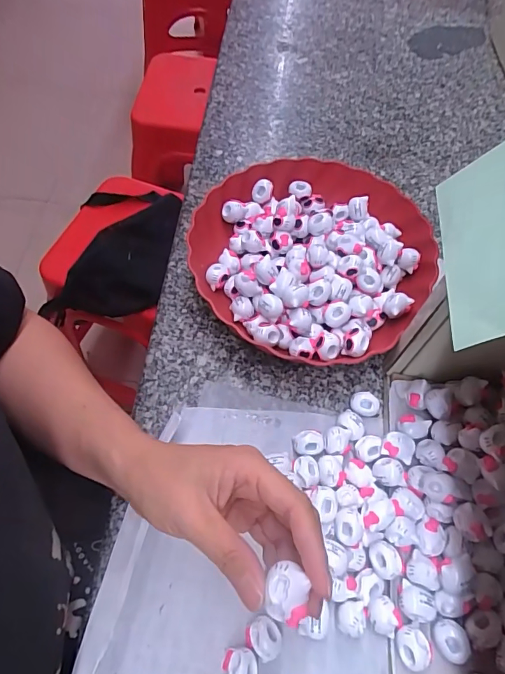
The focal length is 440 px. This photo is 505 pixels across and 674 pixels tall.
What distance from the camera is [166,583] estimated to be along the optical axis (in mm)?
332

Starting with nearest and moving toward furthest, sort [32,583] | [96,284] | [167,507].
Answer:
[167,507] < [32,583] < [96,284]

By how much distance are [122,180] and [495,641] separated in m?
0.92

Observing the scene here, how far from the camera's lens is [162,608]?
1.062 feet

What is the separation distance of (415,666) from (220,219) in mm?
422

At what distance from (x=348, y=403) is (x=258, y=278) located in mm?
147

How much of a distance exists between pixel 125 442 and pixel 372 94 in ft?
2.24

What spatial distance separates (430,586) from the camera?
1.027ft

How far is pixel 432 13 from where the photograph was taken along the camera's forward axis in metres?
0.91

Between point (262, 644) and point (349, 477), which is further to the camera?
point (349, 477)

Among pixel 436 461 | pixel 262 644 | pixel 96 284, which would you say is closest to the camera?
pixel 262 644

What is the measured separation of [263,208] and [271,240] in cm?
5.9

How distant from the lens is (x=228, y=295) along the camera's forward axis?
17.71 inches

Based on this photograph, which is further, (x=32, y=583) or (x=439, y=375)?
(x=439, y=375)

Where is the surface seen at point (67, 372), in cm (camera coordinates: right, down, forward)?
(-13.6, 2.6, 32.8)

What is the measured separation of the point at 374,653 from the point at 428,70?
0.86 metres

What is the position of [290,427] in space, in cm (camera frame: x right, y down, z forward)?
(3.4, 8.0, 39.2)

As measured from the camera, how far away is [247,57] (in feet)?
2.40

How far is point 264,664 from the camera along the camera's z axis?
0.31 metres

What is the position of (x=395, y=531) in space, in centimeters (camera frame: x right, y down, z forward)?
(10.4, 14.0, 32.1)

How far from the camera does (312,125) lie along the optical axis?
25.12 inches

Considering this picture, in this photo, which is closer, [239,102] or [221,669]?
[221,669]

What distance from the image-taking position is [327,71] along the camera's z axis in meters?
0.73
